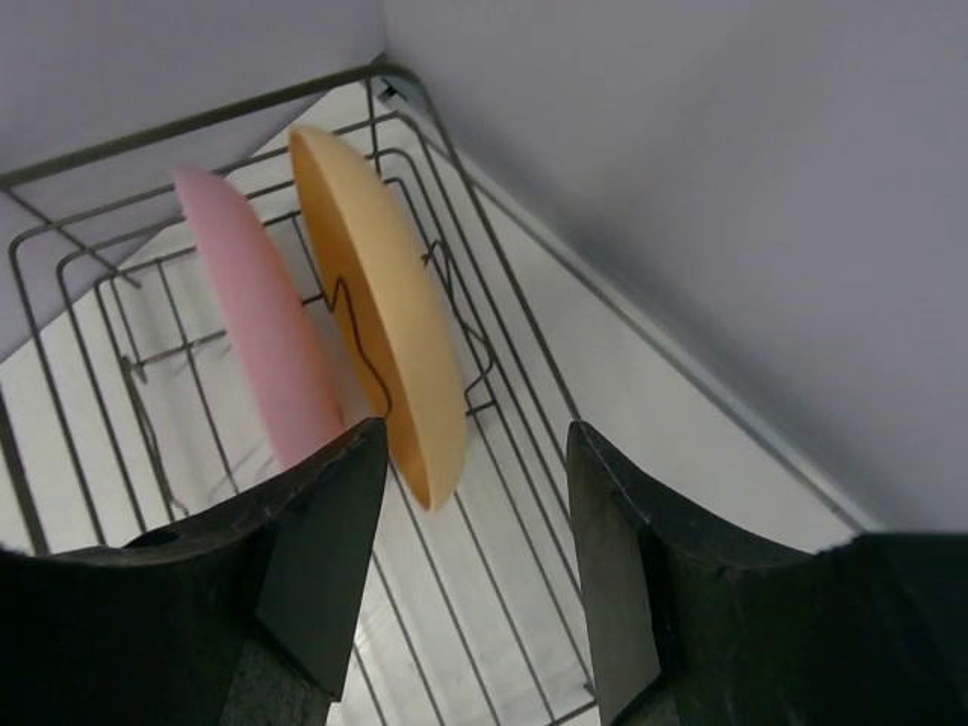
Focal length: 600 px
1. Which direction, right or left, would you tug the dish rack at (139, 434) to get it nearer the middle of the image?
Right.
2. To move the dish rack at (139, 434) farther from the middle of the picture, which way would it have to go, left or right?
Left.
